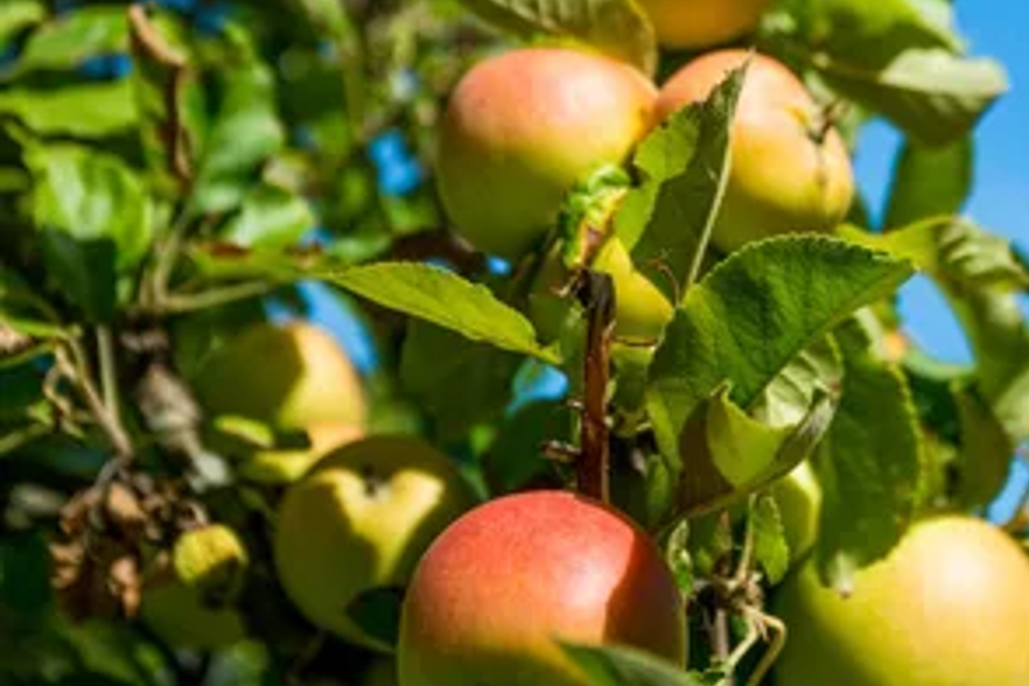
depth gap the spot at pixel (477, 197) vs the spot at pixel (761, 344): 127 mm
the apple near (533, 614) depth value: 627 mm
the spot at pixel (764, 211) observed depth: 758 mm
the spot at pixel (761, 344) distance from the apple near (533, 614): 80 mm
viewer distance to the spot at pixel (939, 600): 757 mm
3D distance between the spot at pixel (764, 211) and the spot at pixel (477, 197): 81 mm
